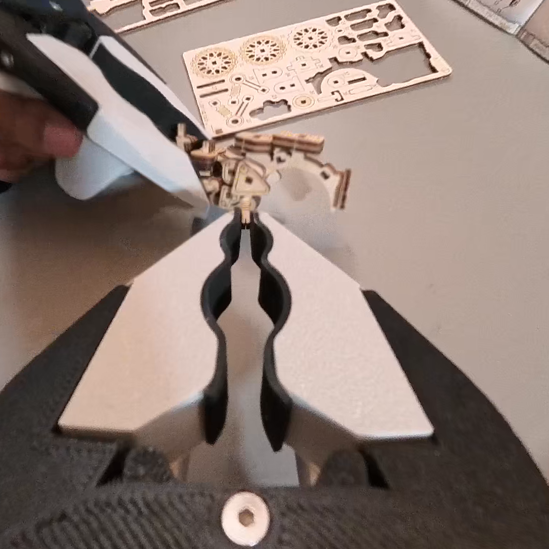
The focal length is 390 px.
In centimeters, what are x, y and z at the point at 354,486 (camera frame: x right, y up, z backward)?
(1.1, -3.0, -6.0)

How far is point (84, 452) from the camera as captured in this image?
0.061m

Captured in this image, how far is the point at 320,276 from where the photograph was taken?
0.100m

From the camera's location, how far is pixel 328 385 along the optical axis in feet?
0.243

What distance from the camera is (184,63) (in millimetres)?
274

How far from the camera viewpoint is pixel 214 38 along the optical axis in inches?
11.18

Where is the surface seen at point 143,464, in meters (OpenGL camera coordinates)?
(-0.020, -0.028, -0.060)

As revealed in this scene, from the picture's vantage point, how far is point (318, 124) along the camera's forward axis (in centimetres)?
24.5

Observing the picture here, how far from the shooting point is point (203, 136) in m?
0.202

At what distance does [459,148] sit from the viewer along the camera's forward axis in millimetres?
234

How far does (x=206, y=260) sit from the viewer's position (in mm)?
102
